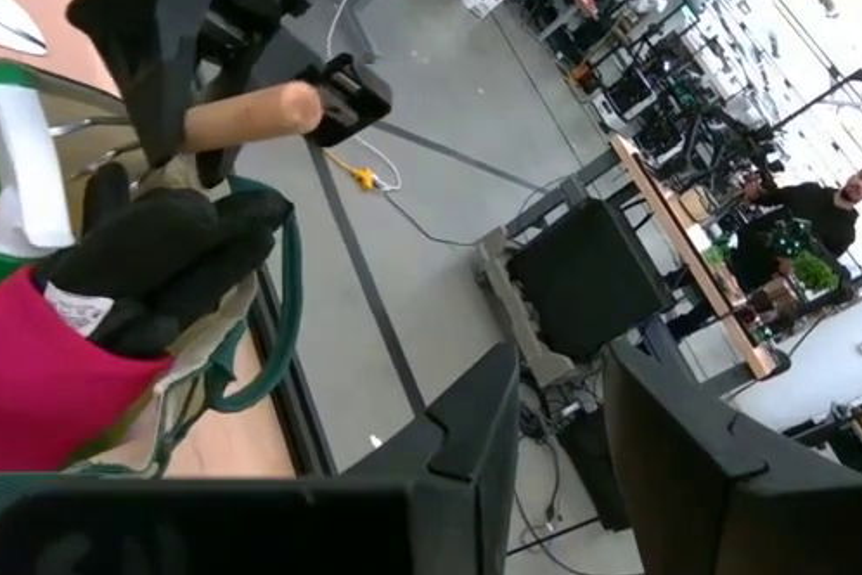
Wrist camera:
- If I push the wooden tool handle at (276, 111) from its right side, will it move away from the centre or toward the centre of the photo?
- away from the centre
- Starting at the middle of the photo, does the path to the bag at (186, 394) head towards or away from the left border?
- towards
